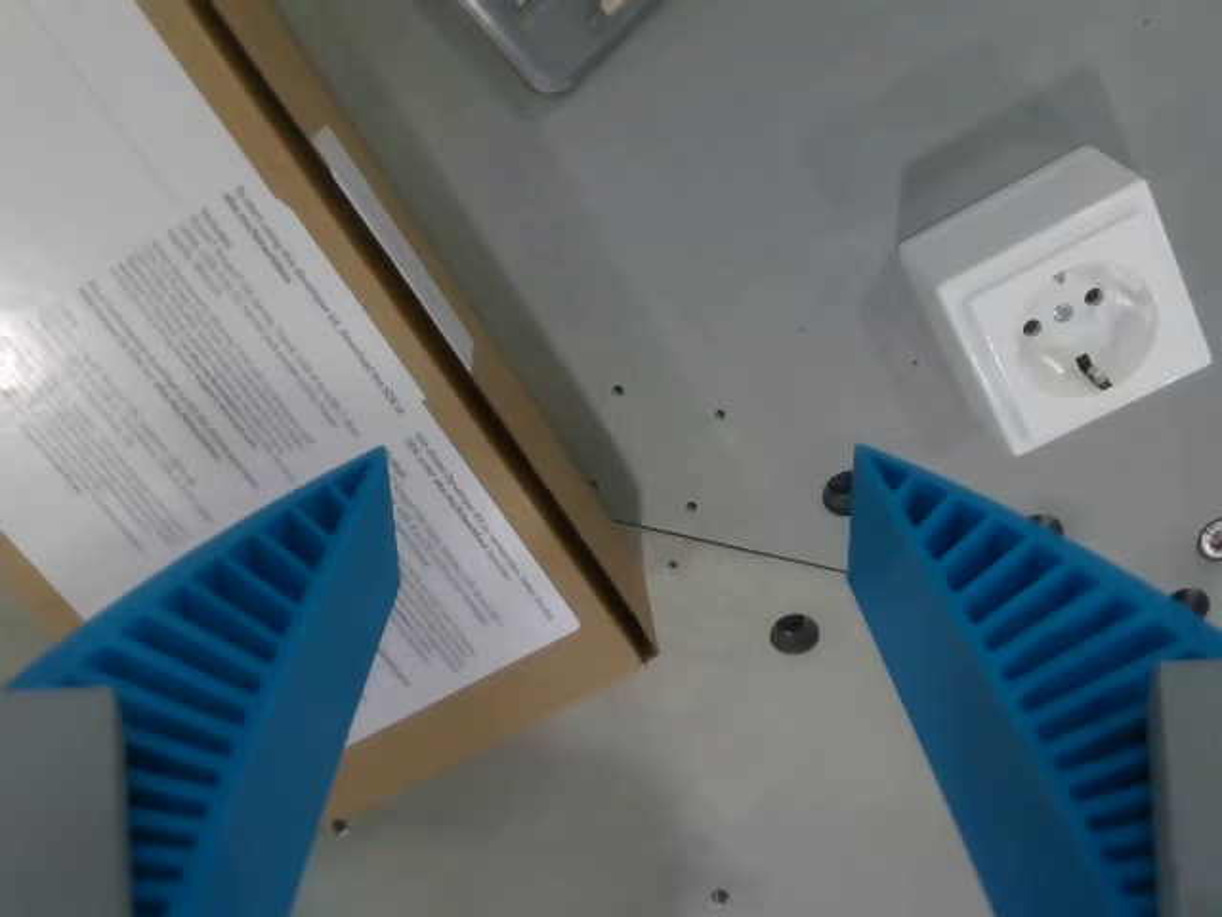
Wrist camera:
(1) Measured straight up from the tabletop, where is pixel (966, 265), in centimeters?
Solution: 4.1
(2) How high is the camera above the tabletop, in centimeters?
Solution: 36.2
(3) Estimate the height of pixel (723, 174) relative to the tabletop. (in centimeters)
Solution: 0.0
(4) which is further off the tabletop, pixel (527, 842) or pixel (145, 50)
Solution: pixel (145, 50)
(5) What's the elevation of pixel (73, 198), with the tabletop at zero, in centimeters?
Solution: 5.5
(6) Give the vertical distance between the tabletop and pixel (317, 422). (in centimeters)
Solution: 5.9
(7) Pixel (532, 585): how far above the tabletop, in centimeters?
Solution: 6.0
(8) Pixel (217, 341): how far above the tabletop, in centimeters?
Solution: 5.7
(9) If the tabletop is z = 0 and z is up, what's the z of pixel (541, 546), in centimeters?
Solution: 6.0
